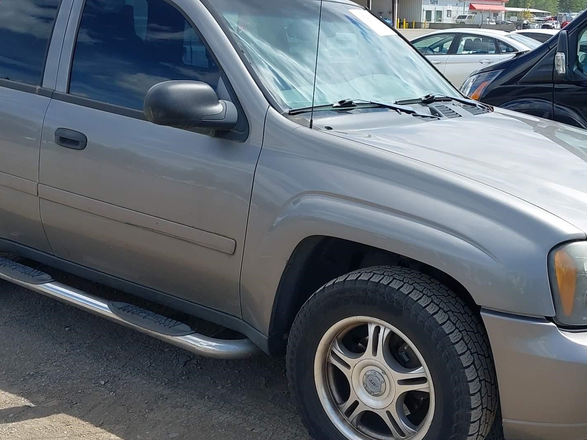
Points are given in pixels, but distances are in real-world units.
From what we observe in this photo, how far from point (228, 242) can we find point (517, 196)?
122cm

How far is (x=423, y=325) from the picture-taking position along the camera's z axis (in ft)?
9.64

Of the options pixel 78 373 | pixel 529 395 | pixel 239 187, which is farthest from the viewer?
pixel 78 373

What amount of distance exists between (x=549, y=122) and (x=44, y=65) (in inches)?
104

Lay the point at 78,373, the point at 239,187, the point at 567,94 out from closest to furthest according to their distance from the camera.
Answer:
the point at 239,187 < the point at 78,373 < the point at 567,94

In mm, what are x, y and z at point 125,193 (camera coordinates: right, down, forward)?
(-760, -121, 3832)

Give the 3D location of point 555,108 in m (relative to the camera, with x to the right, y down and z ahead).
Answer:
(2.14, -0.91, 6.82)

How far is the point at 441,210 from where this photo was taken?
117 inches

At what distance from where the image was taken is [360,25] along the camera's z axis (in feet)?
14.7

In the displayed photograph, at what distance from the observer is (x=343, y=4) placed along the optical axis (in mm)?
4618

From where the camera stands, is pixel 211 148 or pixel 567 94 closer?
pixel 211 148

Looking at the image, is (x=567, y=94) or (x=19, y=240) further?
(x=567, y=94)

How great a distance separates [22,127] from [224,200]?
1.34 meters

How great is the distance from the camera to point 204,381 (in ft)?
13.5

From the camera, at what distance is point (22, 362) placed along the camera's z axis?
4.24 m

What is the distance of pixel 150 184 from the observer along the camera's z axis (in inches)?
147

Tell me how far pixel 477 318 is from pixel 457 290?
6.0 inches

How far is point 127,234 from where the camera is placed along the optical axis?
3.88 meters

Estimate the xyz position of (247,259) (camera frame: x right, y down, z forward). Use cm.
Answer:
(-19, 16, 348)

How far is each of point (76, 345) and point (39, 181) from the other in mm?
900

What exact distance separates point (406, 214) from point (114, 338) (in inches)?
84.9

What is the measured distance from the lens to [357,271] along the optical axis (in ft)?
10.5
